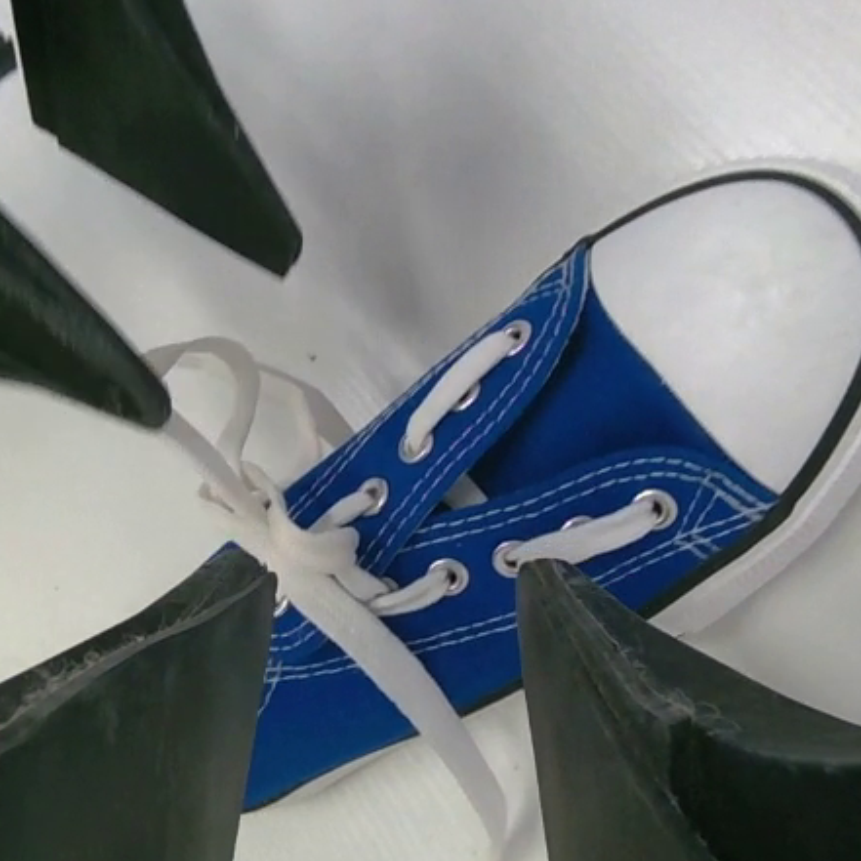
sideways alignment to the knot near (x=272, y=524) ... left by 2.9 cm
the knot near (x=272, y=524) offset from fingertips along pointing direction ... 3.5 cm
